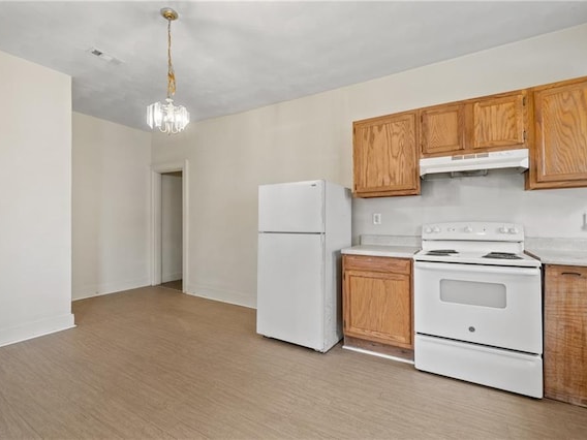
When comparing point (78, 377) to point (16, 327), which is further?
point (16, 327)

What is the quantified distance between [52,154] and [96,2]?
1774mm

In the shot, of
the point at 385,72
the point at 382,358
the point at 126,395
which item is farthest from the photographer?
the point at 385,72

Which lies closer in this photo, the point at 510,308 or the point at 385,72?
the point at 510,308

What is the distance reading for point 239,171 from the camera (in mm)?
4375

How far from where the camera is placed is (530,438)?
5.47 feet

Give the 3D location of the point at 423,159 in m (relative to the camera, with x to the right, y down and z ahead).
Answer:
(1.14, -0.53, 2.65)

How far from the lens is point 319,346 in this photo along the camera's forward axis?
2.71 meters

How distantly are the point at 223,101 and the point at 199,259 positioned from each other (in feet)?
7.93

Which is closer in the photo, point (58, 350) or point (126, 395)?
point (126, 395)

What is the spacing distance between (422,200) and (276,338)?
198cm

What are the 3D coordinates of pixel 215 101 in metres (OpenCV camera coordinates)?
(-1.03, -1.56, 3.95)

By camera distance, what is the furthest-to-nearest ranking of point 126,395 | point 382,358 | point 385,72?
point 385,72 > point 382,358 > point 126,395

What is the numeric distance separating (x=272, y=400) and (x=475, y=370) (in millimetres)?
1474

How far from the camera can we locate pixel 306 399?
2023 mm

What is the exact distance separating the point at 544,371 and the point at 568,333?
1.01 feet

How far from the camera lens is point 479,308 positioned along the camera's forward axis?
2210 millimetres

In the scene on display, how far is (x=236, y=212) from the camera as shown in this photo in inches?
173

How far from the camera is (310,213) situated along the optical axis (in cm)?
277

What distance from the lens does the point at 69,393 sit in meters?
2.05

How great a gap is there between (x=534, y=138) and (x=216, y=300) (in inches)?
164

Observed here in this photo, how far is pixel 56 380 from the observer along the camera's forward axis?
2.21 meters

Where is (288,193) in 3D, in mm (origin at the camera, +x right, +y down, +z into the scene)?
(-46, -254, 2902)
